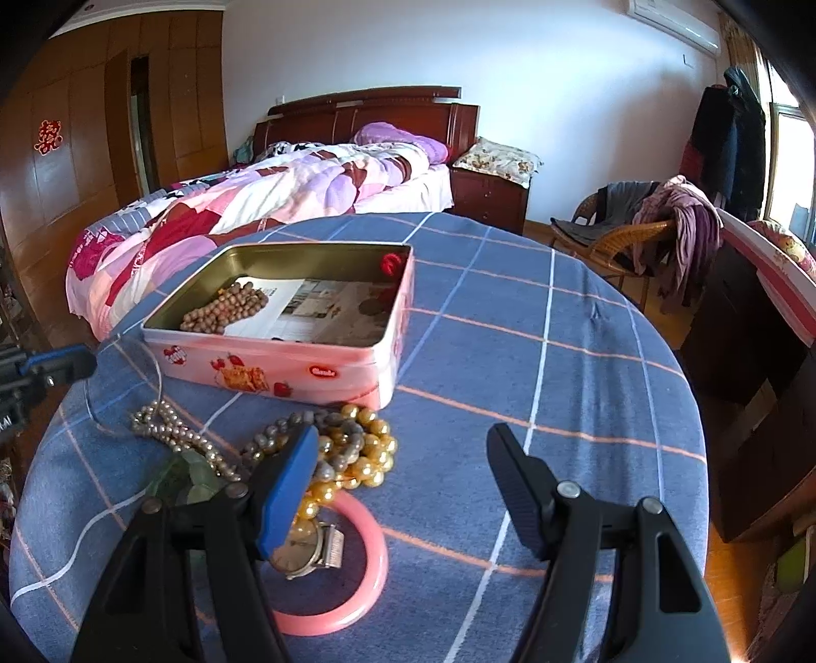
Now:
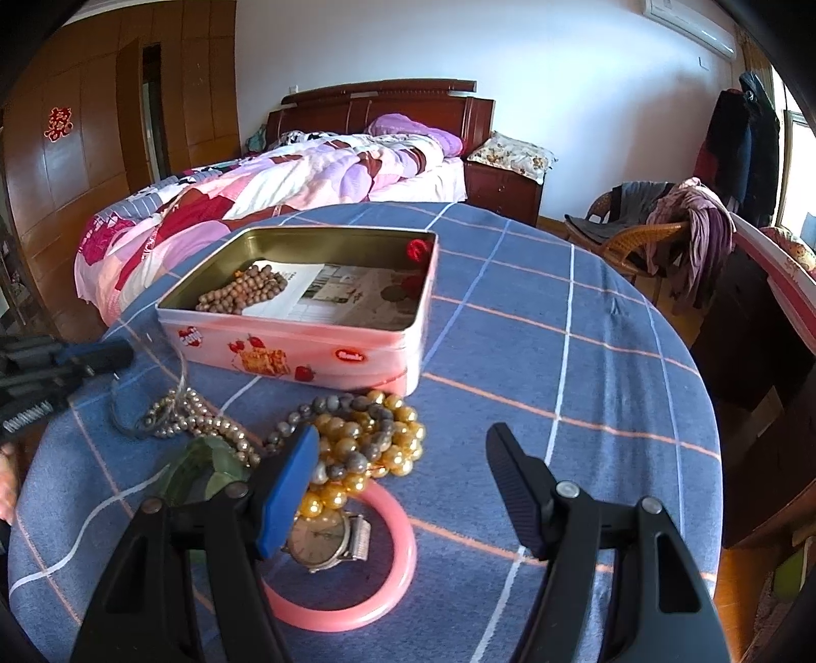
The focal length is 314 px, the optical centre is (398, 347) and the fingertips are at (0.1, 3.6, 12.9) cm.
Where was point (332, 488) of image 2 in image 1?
[304, 499]
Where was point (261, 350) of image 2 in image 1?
[241, 368]
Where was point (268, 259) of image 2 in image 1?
[250, 276]
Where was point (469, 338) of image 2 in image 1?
[445, 349]
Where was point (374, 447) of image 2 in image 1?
[341, 459]
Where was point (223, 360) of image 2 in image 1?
[206, 377]
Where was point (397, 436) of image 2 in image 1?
[367, 448]
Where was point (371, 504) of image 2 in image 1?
[344, 514]
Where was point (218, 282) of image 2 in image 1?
[202, 300]
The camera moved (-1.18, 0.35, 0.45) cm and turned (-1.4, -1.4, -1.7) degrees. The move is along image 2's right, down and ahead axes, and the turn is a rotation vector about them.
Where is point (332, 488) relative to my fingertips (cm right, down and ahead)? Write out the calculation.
In image 1: (304, 499)
Lens distortion: too large to triangulate
Depth by eye ≈ 11.5 cm
Right of the camera ≈ -2.6 cm
Down from the camera ≈ 5.7 cm
From the fingertips = (right, down, depth) - fingertips = (-2.6, 5.7, 11.5) - (0.1, 3.6, 12.9) = (-2.7, 2.1, -1.4) cm
Would closing now pinch that exact spot? maybe
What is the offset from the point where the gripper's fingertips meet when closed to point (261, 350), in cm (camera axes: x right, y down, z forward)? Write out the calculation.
In image 1: (241, 368)
Lens distortion: too large to triangulate
Depth by eye ≈ 17.7 cm
Right of the camera ≈ -8.3 cm
Down from the camera ≈ 0.2 cm
From the fingertips = (right, down, depth) - fingertips = (-8.3, 0.2, 17.7) - (0.1, 3.6, 12.9) = (-8.4, -3.4, 4.8) cm
Would closing now pinch that exact spot? no
